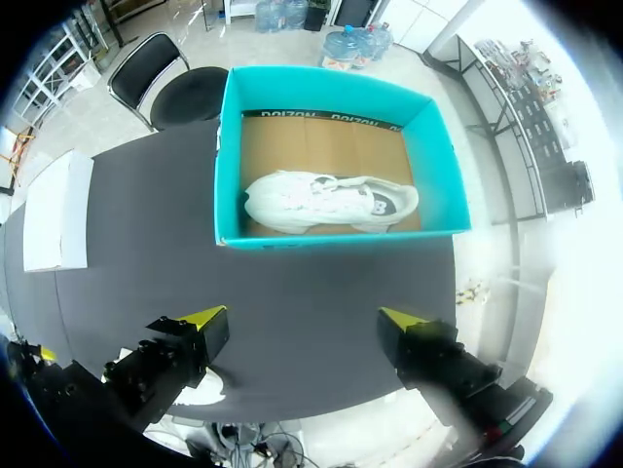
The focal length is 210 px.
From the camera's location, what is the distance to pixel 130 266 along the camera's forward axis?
0.320 metres

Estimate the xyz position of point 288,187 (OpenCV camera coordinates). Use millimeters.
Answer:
(-25, -75, 309)

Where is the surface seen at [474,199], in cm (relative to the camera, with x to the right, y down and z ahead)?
(165.3, -36.2, 147.7)

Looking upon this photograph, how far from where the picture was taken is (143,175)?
0.339m

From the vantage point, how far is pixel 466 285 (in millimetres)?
1381

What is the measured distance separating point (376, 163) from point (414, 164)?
3.95 inches

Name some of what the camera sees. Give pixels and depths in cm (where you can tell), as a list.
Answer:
- table (321, 283): 38.5 cm
- white box (58, 209)
- shoebox (331, 239): 23.0 cm

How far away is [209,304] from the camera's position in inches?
13.65

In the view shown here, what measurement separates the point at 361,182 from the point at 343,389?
44.1 cm

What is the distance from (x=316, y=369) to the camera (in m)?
0.368

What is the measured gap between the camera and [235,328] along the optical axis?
1.150 ft

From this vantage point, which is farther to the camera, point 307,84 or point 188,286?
point 188,286

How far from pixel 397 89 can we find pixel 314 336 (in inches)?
20.19

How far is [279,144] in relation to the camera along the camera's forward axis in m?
0.385

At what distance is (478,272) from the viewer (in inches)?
55.95

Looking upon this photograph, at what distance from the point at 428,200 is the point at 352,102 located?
0.263 m

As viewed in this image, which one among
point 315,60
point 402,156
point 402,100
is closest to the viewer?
point 402,100

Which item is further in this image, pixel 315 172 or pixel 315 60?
pixel 315 60
